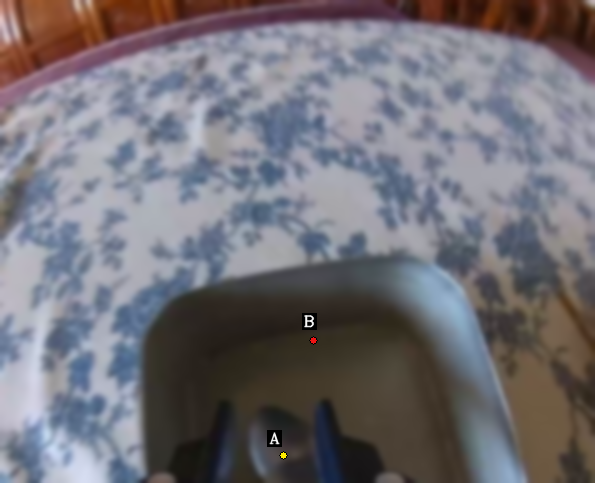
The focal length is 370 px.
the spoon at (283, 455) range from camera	12.9 cm.
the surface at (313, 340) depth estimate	17.4 cm.
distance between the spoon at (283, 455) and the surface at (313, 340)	5.9 cm.
